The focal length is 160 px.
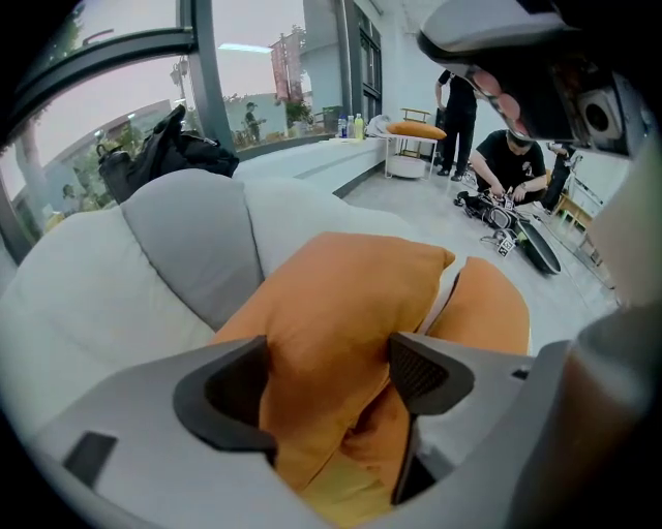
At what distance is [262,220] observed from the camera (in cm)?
28.6

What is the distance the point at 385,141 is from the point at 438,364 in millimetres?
2148

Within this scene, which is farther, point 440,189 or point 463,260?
point 440,189

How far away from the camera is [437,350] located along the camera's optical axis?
0.208ft

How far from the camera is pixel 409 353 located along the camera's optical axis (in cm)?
8.1

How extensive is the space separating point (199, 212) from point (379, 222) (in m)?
0.336

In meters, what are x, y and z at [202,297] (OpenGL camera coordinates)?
(-0.218, -0.060, -0.223)

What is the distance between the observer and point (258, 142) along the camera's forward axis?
2.315 ft

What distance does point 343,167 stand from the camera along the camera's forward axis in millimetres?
983

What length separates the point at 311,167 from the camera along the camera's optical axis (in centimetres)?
70.6

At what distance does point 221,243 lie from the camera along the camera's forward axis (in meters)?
0.241

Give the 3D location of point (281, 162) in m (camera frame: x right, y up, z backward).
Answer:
(-0.185, 0.391, -0.539)

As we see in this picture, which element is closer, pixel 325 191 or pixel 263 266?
pixel 263 266

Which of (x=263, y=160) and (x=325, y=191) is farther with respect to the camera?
(x=263, y=160)

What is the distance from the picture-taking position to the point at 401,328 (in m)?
0.112

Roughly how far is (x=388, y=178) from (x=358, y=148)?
0.604 meters

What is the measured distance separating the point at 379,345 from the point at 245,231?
0.288m
